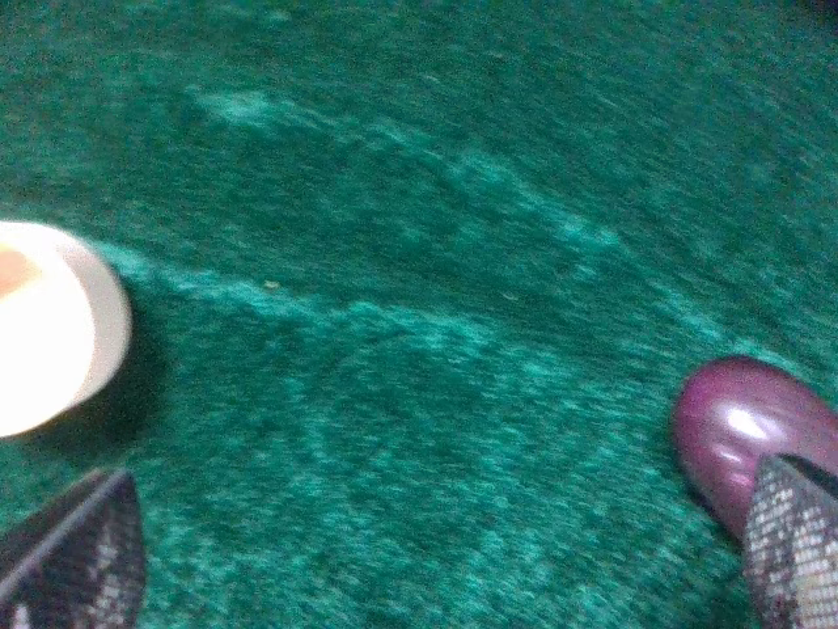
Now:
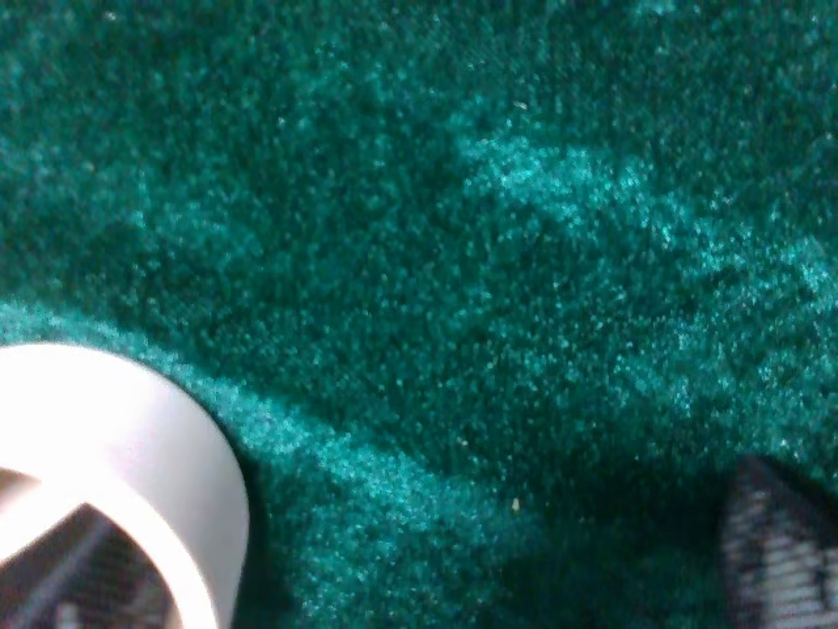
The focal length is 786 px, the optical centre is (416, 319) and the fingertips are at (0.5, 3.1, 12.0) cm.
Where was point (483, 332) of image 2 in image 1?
[236, 196]
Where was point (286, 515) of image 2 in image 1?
[154, 316]
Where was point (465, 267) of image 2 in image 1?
[216, 163]
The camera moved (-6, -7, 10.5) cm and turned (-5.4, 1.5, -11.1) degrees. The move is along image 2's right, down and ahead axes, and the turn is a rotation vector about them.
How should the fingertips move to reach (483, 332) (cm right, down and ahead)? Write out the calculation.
Same point in image 1: (236, 196)
Lens distortion: small
With the camera's turn undone = (236, 196) rotated by (5.4, -1.5, 11.1) degrees = (245, 83)
Disparity in y = 83 - 332 = -249 px
Pixels from centre = 83 - 319 = -236 px
Depth = (focal length * move down - pixels from centre * move ahead) / disparity = (786 * (-7) - (-236) * 10.5) / (-249) = (-5502 - (-2478)) / (-249) = -3024 / (-249) = 12.1 cm
Right of the camera = (x - centre x) * depth / focal length = (483 - 416) * 12.1 / 786 = 1.0 cm
Down from the camera = (y - centre y) * depth / focal length = (332 - 319) * 12.1 / 786 = 0.2 cm
Offset = (right, down, depth) - fingertips = (1.0, 0.2, 12.1) - (0.5, 3.1, 12.0) = (0.5, -2.9, 0.1) cm
Is that point where the fingertips would close? no
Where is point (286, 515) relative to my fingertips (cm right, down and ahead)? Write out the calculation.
Same point in image 1: (154, 316)
Lens distortion: small
With the camera's turn undone = (154, 316) rotated by (5.4, -1.5, 11.1) degrees = (142, 188)
Disparity in y = 188 - 515 = -327 px
Pixels from centre = 188 - 319 = -131 px
Depth = (focal length * move down - pixels from centre * move ahead) / disparity = (786 * (-7) - (-131) * 10.5) / (-327) = (-5502 - (-1375.5)) / (-327) = -4126.5 / (-327) = 12.6 cm
Right of the camera = (x - centre x) * depth / focal length = (286 - 416) * 12.6 / 786 = -2.1 cm
Down from the camera = (y - centre y) * depth / focal length = (515 - 319) * 12.6 / 786 = 3.1 cm
Offset = (right, down, depth) - fingertips = (-2.1, 3.1, 12.6) - (0.5, 3.1, 12.0) = (-2.6, 0.0, 0.6) cm
Is that point where the fingertips would close? maybe
